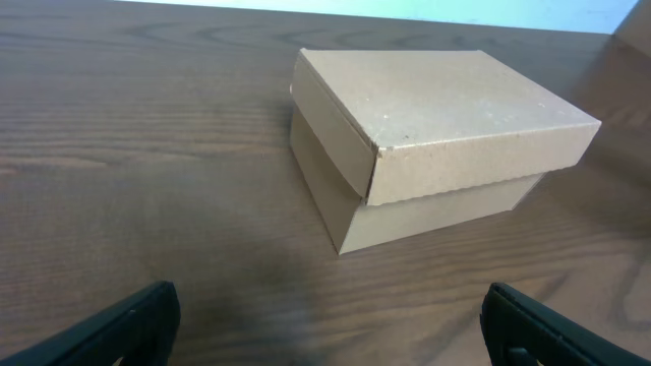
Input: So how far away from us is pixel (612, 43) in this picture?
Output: 31.5 in
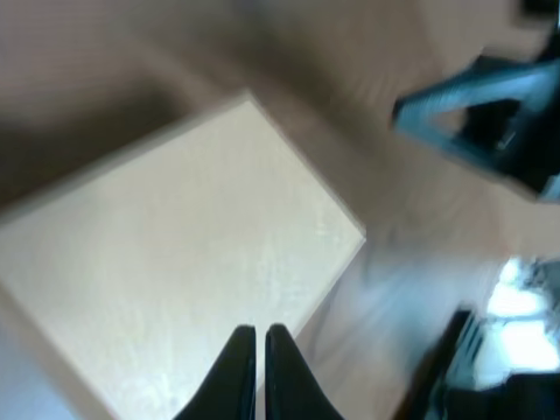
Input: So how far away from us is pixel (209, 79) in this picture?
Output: 15.0 in
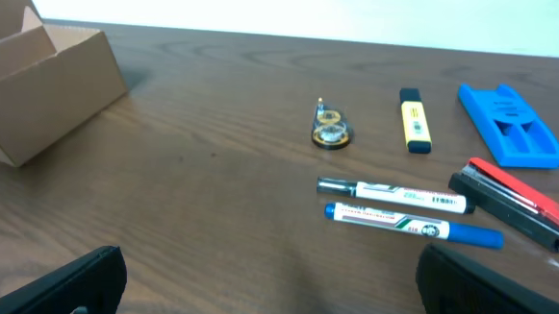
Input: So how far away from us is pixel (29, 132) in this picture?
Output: 14.5 in
